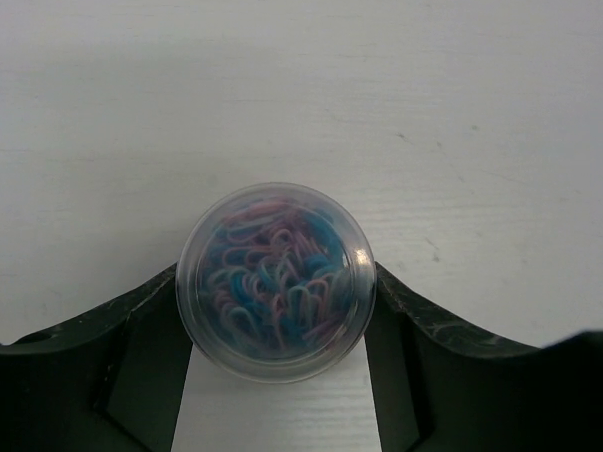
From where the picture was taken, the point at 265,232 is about 11.7 cm away.
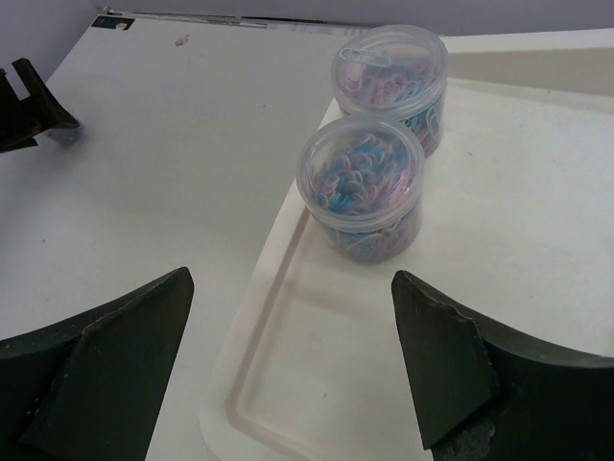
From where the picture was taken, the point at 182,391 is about 44.5 cm away.
